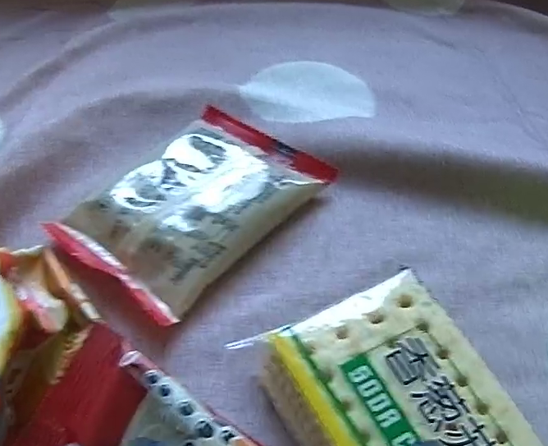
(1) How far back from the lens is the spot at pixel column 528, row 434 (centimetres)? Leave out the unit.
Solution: 11.6
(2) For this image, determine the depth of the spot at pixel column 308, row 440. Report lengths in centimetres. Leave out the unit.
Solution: 12.5
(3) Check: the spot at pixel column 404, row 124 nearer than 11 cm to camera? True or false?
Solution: False
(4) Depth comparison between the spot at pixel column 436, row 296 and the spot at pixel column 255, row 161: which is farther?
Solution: spot at pixel column 255, row 161
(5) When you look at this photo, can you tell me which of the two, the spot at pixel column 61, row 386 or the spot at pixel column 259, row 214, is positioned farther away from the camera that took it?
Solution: spot at pixel column 259, row 214
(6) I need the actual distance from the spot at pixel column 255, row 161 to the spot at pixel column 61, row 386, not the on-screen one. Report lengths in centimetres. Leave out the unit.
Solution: 11.7
